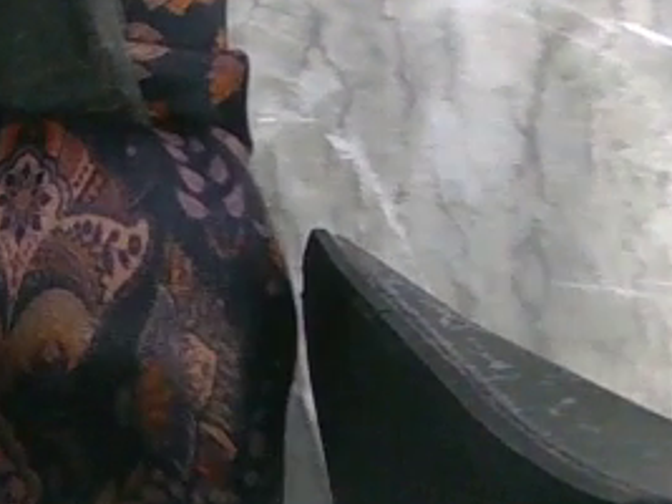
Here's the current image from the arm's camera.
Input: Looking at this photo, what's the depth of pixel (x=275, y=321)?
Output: 138 mm
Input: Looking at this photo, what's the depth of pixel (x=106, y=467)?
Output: 126 mm
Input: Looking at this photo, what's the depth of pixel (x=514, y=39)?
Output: 182 mm
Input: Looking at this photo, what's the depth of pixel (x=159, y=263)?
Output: 129 mm
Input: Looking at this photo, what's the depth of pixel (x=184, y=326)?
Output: 128 mm
